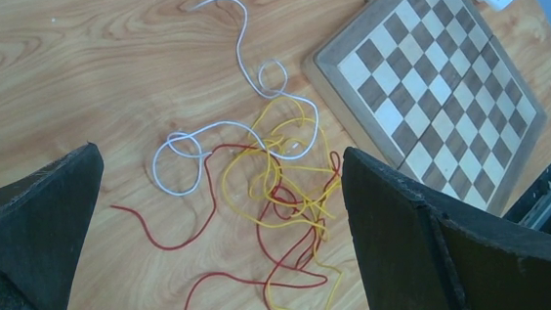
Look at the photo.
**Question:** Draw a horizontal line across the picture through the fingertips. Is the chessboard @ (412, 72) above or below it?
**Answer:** above

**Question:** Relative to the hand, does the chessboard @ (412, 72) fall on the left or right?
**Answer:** right

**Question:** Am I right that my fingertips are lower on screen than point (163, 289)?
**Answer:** no

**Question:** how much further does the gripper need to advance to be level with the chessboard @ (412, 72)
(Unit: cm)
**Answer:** 24.9cm

